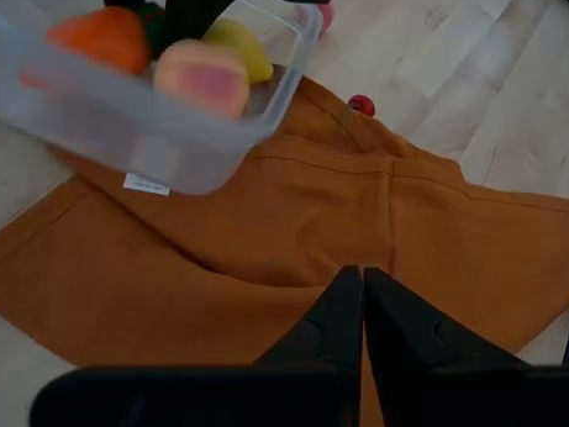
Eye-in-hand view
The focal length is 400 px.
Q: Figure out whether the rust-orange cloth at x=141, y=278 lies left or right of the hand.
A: left
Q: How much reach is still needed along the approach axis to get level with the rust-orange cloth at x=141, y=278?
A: ~0.098 m
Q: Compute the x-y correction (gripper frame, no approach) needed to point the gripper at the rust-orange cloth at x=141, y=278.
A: 0.112 m left / 0.049 m down
